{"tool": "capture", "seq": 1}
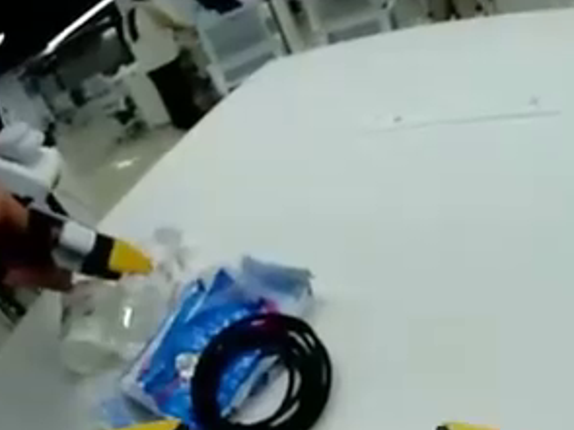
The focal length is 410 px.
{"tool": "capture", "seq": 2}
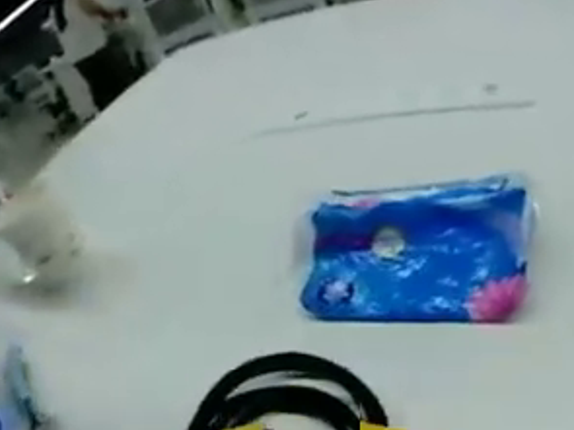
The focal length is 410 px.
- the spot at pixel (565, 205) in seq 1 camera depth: 0.311 m.
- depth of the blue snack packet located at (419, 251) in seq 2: 0.227 m.
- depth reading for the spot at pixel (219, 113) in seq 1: 0.949 m.
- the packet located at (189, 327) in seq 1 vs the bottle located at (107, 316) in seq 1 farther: The bottle.
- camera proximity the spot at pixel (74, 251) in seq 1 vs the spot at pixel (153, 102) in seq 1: The spot at pixel (74, 251) in seq 1.
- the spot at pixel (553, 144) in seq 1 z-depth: 0.383 m.
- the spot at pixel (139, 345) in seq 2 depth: 0.256 m.
